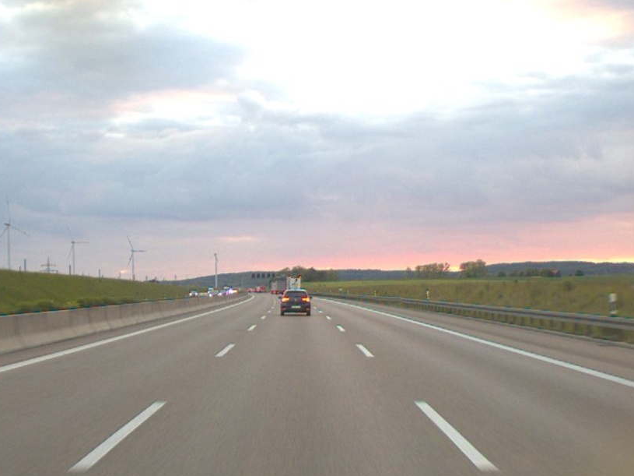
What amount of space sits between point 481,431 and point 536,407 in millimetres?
2615

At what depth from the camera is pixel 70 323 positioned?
3683 centimetres

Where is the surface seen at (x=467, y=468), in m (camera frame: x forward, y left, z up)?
(10.38, -1.26, -1.83)

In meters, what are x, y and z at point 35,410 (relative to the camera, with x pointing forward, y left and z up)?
(15.48, 3.47, -2.02)

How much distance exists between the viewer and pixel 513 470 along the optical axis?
34.0ft

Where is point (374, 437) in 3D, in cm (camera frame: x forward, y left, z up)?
(1254, -57, -191)

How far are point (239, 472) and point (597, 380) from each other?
37.3ft

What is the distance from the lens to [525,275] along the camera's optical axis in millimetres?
69538

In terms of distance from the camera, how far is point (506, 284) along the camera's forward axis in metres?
77.7

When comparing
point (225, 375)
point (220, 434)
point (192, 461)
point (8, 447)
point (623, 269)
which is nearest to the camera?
point (192, 461)

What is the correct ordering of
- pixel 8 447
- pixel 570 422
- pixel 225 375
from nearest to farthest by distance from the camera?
pixel 8 447 → pixel 570 422 → pixel 225 375

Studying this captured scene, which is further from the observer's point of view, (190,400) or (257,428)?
(190,400)

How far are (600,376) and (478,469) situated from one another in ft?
38.2

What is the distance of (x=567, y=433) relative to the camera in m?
12.9

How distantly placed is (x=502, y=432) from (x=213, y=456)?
3354mm

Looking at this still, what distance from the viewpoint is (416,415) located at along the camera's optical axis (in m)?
14.8

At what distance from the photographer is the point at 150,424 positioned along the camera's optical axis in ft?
44.9

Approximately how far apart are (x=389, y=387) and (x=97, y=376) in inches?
217

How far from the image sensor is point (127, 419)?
47.0 feet

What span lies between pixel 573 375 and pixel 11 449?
12.4 metres

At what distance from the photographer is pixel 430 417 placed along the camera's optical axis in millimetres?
14458

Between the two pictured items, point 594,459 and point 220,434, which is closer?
point 594,459

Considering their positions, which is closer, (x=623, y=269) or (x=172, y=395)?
(x=172, y=395)
